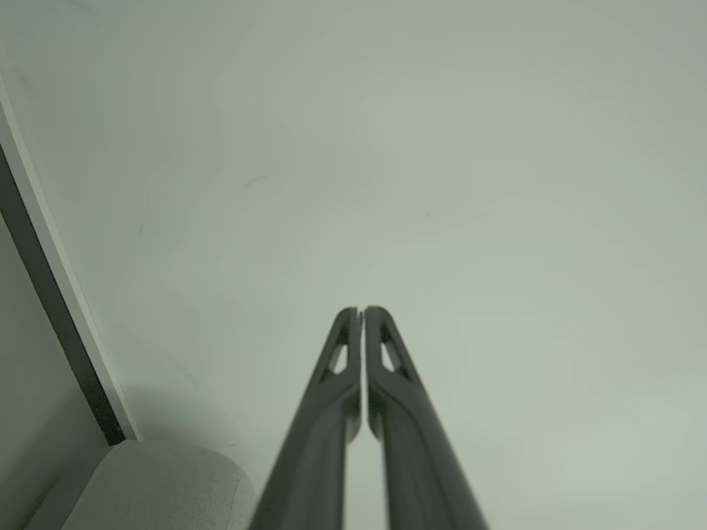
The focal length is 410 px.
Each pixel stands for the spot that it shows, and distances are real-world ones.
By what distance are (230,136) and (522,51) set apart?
37.6 cm

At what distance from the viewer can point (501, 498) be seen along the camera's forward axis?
0.91m

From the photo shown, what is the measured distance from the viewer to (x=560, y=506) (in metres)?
0.93

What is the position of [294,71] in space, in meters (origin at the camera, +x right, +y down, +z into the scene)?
(-0.071, -0.235, 0.503)

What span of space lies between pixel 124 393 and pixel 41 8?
2.070ft

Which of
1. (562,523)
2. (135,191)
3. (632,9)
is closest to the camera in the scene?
(632,9)

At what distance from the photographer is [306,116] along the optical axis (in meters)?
0.53

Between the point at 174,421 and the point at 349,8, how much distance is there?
78.2 centimetres

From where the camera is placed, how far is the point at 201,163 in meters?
0.56

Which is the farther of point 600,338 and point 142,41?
point 600,338

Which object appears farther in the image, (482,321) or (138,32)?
(482,321)

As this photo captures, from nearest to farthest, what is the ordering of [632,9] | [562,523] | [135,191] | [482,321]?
[632,9], [135,191], [482,321], [562,523]

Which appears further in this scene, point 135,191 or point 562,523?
point 562,523

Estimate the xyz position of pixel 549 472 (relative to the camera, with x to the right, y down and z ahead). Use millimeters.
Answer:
(436, 461, 866)

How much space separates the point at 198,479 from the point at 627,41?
851mm

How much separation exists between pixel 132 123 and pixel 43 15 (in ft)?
0.48

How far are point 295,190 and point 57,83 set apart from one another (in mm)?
324

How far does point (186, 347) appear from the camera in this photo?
2.325 ft

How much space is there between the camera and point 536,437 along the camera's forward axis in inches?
31.97

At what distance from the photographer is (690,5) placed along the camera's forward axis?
464 mm

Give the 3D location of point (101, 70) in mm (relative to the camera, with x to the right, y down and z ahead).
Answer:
(-310, -241, 500)

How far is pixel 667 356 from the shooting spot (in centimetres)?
70.6

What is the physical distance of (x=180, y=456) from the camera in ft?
2.15
